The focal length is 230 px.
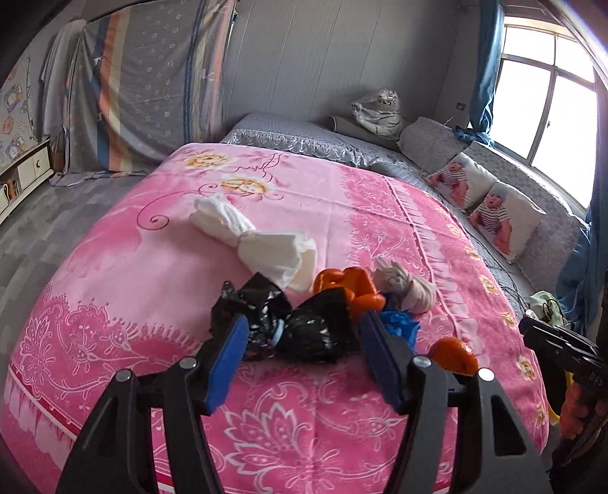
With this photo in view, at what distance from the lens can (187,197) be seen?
31.7cm

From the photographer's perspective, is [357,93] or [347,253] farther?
[357,93]

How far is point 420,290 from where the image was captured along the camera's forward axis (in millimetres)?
222

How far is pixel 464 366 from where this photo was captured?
6.23 inches

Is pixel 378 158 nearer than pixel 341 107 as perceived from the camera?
Yes

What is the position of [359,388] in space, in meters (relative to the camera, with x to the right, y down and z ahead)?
(0.044, 0.105, 0.165)

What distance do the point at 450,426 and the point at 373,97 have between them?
2.28 m

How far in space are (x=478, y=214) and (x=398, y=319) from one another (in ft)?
3.99

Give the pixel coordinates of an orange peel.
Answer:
[348, 285]

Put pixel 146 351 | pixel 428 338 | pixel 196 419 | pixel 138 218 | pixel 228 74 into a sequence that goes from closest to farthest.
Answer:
pixel 196 419, pixel 146 351, pixel 428 338, pixel 138 218, pixel 228 74

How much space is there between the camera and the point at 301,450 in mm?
119

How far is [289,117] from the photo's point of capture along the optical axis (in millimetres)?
1989

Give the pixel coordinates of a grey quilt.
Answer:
(304, 133)

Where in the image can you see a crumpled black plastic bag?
[308, 331]

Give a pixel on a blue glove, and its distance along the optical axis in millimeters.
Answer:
[399, 325], 195 millimeters

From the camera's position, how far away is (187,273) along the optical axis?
0.715 ft

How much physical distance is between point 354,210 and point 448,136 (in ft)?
6.06

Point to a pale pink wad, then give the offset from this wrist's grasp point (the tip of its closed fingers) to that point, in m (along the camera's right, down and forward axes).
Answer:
(407,289), offset (0.106, -0.003, 0.092)

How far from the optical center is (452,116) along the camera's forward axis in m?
1.71

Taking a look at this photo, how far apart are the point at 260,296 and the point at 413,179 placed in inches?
55.12

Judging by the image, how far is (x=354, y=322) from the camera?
200 millimetres

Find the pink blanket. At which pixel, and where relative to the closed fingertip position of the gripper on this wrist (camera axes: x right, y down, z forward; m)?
(133, 289), offset (-0.167, -0.005, 0.053)

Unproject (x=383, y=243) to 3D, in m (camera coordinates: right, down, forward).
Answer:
(0.121, -0.024, 0.343)
